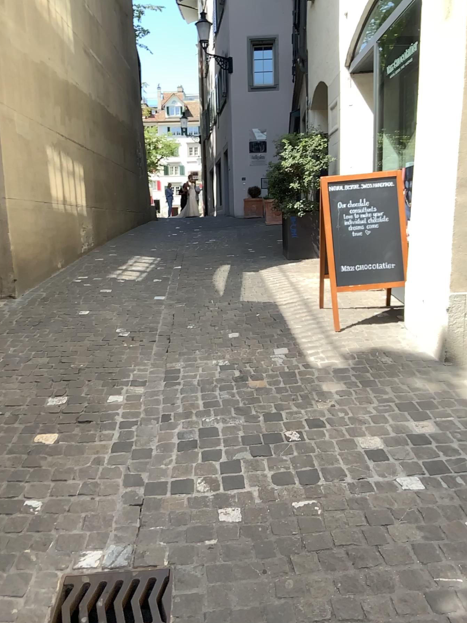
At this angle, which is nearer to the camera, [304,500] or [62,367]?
[304,500]

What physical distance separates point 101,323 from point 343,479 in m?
2.85

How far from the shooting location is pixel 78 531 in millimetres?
2166

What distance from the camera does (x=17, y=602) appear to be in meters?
1.84

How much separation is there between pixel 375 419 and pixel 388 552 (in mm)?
981

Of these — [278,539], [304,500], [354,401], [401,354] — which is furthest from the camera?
[401,354]

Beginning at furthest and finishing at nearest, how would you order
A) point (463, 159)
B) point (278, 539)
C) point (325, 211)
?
point (325, 211)
point (463, 159)
point (278, 539)

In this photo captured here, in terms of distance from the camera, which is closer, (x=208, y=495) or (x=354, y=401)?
(x=208, y=495)

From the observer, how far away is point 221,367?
145 inches

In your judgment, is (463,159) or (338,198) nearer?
(463,159)

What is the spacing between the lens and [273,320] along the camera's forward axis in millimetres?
4650

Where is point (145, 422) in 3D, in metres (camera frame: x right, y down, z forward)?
(-0.47, 0.59, 2.99)

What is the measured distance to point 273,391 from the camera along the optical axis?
3300mm

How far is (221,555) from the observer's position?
2.02 metres

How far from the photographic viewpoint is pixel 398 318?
14.8ft

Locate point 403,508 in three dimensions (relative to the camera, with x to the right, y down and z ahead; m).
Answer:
(0.67, 0.78, 2.21)

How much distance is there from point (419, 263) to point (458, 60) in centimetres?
124

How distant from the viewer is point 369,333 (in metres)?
4.17

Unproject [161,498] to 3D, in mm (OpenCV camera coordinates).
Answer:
(-302, 782, 2354)

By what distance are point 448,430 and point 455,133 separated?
1779 mm

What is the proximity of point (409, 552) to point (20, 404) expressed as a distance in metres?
2.24

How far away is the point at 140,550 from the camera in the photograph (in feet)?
6.79

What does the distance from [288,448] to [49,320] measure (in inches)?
111
